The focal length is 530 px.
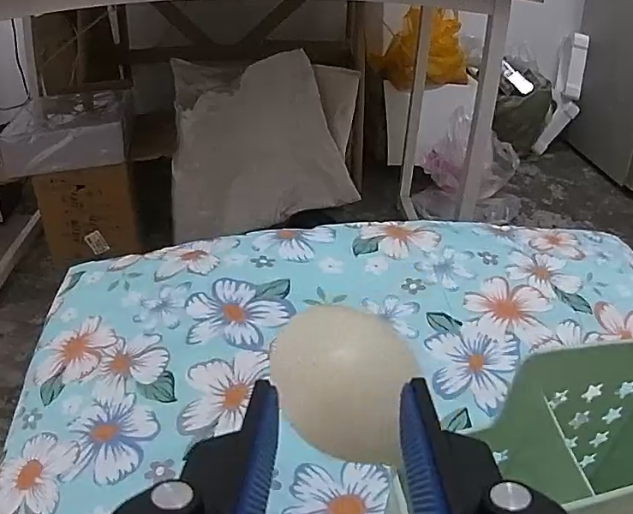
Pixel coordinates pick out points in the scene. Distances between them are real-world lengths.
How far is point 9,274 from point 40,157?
1.330 ft

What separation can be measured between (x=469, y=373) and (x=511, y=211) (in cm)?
137.9

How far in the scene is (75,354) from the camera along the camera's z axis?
361 mm

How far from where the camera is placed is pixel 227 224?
1.388 m

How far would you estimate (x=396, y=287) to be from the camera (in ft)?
1.316

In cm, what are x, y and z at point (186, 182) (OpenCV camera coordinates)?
(-32.5, -18.5, 128.3)

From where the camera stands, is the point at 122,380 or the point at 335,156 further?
the point at 335,156

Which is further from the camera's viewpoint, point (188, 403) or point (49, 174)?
point (49, 174)

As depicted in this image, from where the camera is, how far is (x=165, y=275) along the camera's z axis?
0.420 meters

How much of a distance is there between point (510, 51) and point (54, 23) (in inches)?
68.26

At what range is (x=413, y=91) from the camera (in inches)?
56.40

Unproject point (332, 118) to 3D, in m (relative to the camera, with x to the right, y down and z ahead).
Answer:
(0.045, -0.394, 1.471)

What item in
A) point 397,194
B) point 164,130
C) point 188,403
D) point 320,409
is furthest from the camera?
point 397,194

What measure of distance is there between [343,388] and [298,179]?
4.240ft

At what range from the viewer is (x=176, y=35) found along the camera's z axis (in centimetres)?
172.4

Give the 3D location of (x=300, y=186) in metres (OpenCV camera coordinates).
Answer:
(-0.045, -0.193, 1.436)

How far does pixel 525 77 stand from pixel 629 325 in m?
1.731

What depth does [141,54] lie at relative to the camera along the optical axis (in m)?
1.725

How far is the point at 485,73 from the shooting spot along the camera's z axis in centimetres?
87.6

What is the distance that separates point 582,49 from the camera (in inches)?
74.48

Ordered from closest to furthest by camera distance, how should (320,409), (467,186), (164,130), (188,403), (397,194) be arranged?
(320,409)
(188,403)
(467,186)
(164,130)
(397,194)

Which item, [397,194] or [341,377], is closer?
[341,377]

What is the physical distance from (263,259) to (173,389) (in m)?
0.138
